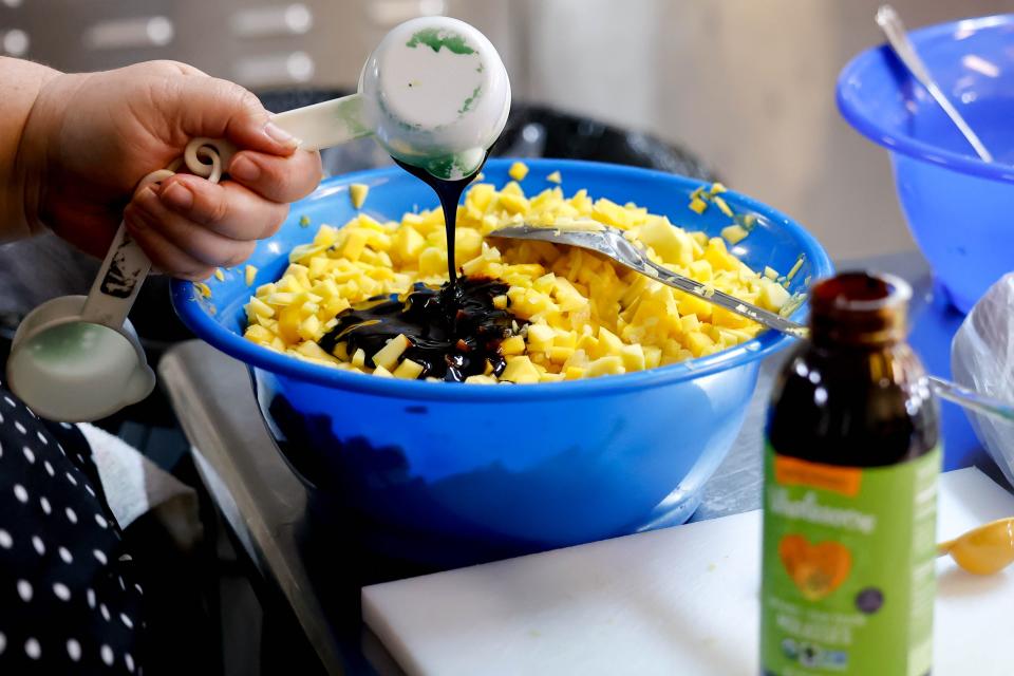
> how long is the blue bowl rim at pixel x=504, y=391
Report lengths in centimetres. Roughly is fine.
36cm.
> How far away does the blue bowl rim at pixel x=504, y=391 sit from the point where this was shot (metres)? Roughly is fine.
0.97m.
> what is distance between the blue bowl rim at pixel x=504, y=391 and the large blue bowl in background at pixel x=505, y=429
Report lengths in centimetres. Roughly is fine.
3cm.
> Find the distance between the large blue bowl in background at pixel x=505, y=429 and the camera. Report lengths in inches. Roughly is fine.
39in.
